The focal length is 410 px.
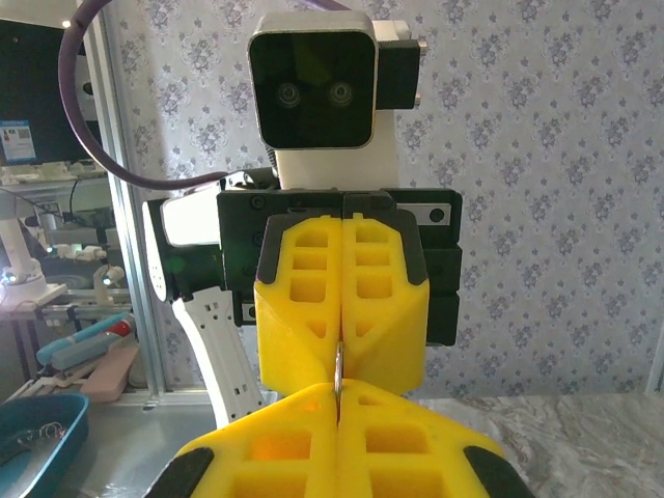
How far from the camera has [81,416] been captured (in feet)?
2.113

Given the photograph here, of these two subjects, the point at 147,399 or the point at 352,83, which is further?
the point at 147,399

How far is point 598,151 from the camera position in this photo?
69.9cm

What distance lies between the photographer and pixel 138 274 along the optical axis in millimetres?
726

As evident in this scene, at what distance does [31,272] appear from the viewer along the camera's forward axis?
1.164 metres

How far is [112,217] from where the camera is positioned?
830 millimetres

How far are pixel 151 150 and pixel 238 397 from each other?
453mm

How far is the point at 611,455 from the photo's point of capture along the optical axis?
63.1 cm

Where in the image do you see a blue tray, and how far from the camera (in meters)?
[57,416], 0.691 meters

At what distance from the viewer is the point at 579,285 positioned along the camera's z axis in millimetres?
772

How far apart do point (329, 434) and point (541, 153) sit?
75.2 centimetres

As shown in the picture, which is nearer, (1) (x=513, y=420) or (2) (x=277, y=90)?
(2) (x=277, y=90)

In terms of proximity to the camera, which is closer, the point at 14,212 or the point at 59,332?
the point at 14,212

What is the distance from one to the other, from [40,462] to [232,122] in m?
0.620

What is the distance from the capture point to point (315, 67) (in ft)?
0.455

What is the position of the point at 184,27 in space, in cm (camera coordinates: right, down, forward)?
(-23.6, -35.1, 63.5)

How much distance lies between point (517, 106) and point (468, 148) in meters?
0.103

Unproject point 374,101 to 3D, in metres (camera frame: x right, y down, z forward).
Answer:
(0.015, -0.053, 0.145)
